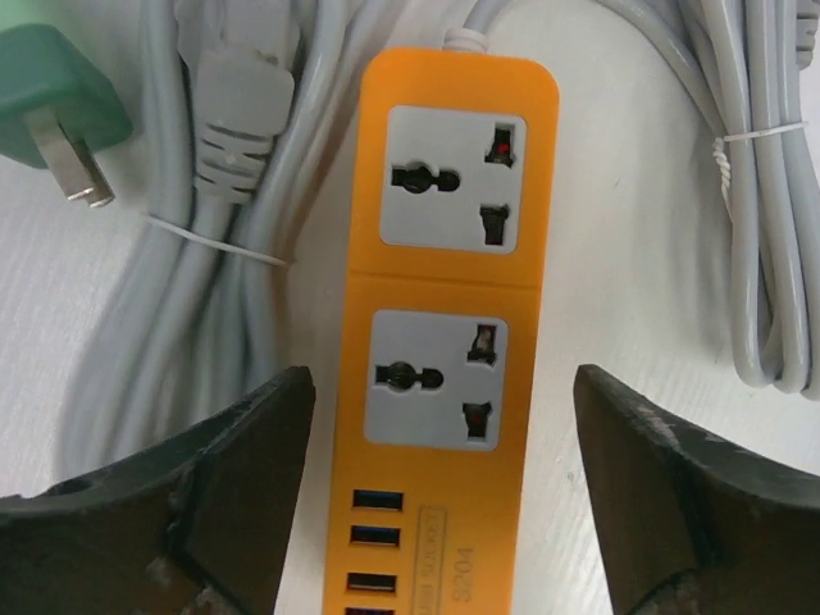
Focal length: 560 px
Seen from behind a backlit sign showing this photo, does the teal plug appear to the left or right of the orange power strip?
right
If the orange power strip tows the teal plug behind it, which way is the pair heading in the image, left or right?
right
